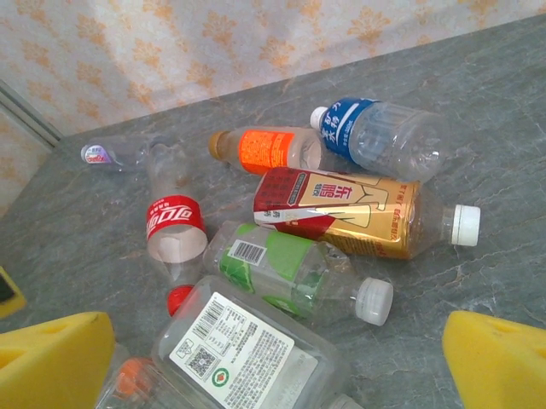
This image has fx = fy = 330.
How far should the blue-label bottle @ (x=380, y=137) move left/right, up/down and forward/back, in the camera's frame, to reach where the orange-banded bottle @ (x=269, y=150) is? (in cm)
left: 10.1, down: 0.3 and forward: 5.4
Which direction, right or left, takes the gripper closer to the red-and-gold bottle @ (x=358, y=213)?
right
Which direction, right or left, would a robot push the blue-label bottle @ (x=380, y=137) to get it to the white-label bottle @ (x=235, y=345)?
left
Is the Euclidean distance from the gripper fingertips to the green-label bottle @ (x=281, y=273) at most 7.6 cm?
no
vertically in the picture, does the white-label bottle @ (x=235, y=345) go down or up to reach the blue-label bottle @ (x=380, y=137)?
up
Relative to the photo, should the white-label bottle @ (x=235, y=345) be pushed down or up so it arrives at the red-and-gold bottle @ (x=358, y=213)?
up
